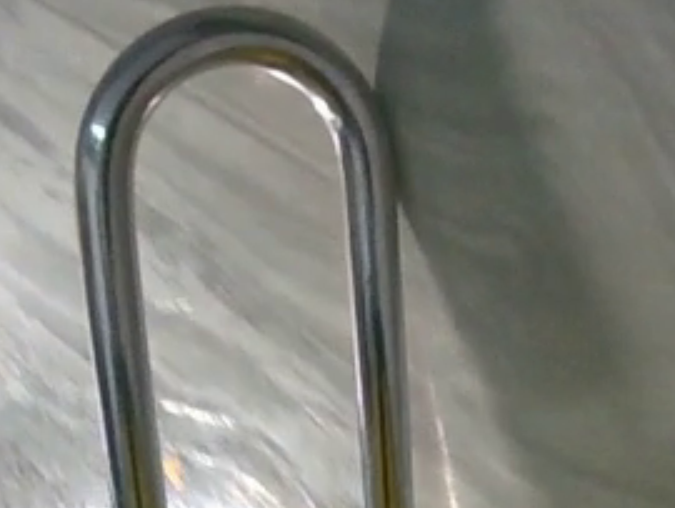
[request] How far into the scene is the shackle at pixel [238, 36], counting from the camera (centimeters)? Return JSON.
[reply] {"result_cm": 7.2}
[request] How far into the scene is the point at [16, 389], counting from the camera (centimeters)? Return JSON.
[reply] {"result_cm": 13.5}
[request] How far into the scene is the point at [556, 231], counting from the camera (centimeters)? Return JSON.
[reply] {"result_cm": 7.0}
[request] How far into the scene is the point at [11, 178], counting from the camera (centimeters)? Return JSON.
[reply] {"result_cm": 11.7}
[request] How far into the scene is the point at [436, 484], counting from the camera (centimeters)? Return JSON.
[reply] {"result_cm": 8.5}
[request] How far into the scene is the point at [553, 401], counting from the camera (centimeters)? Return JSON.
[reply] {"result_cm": 7.4}
